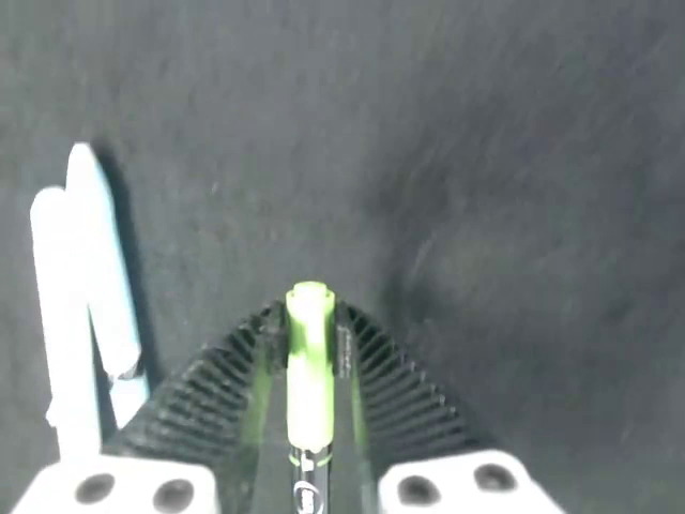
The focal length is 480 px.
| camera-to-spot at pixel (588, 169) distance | 0.144 m |
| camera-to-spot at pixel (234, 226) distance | 0.154 m |
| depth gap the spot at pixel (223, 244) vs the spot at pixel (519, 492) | 0.083 m |
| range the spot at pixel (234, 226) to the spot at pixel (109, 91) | 0.052 m |
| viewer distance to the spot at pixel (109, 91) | 0.139 m |
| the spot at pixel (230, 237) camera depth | 0.155 m |
